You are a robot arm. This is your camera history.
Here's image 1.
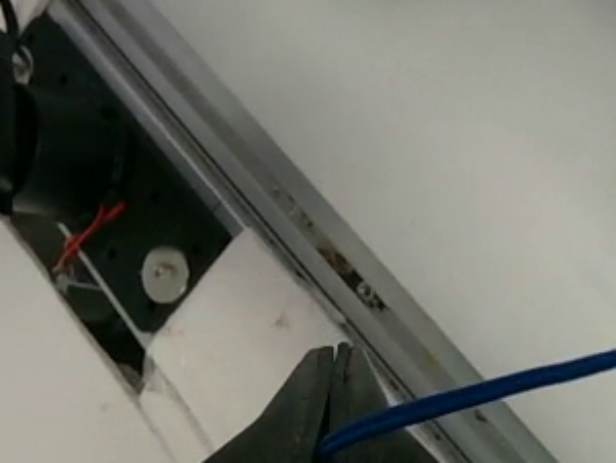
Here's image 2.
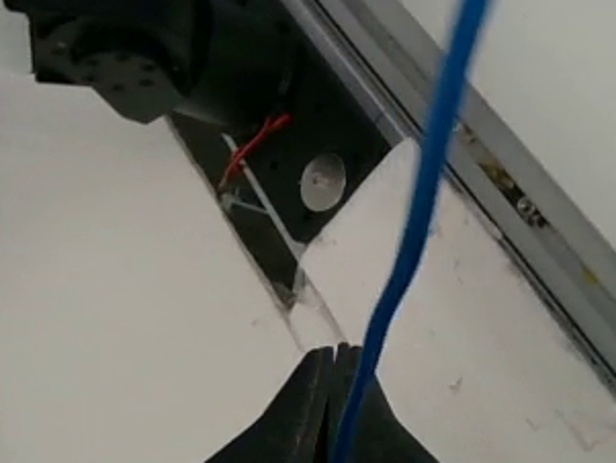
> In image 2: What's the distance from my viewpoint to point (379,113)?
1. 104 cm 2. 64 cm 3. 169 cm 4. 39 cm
4
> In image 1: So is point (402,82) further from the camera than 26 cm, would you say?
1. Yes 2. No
1
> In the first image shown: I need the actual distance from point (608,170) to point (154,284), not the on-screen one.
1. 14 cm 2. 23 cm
2
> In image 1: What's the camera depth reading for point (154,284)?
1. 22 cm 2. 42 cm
2
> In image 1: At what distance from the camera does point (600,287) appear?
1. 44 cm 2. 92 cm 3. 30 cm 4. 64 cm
3
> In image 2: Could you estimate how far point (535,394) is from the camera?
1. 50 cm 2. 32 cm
2
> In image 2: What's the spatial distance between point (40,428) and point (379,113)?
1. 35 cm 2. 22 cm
1
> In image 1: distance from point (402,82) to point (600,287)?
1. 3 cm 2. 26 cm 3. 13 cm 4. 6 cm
3
